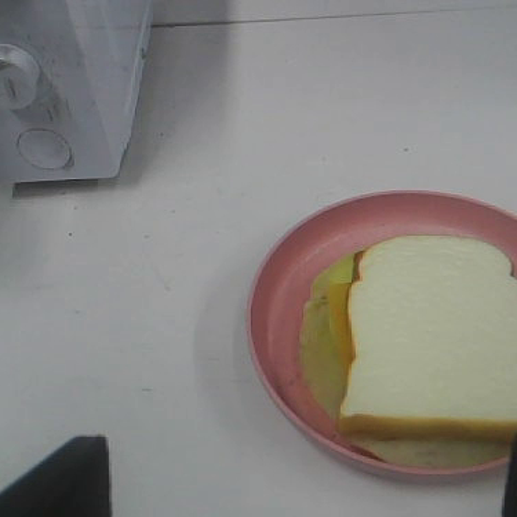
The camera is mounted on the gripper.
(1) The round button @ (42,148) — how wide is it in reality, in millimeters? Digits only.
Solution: 36
